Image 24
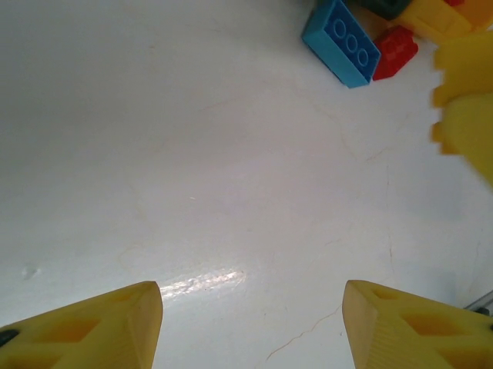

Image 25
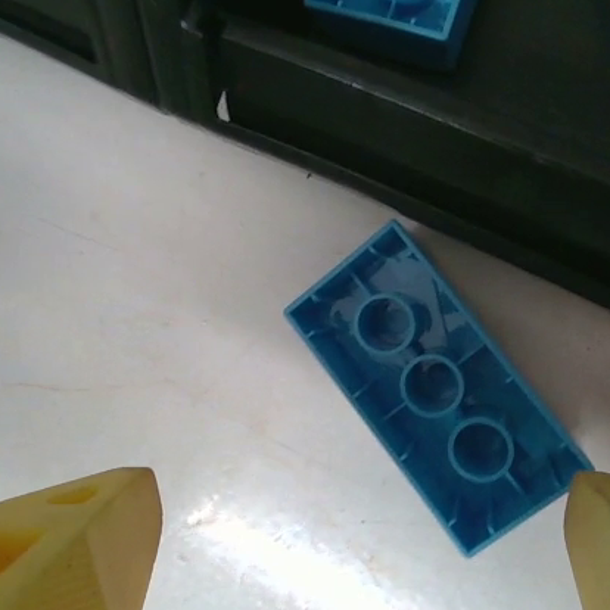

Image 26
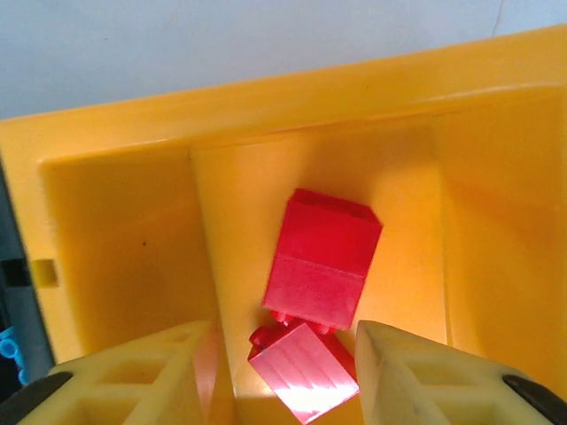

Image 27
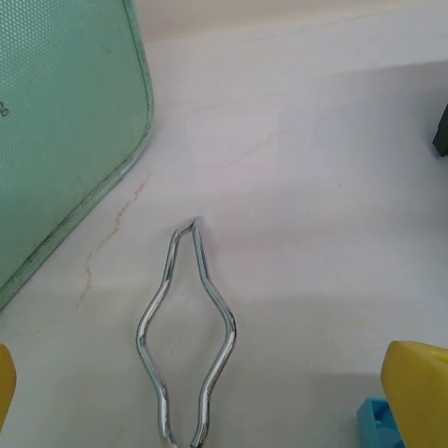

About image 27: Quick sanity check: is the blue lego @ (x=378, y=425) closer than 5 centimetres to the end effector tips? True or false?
false
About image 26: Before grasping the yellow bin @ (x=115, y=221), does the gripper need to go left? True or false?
true
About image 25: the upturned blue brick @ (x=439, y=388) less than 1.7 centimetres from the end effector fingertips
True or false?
false
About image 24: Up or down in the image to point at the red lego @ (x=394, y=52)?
up
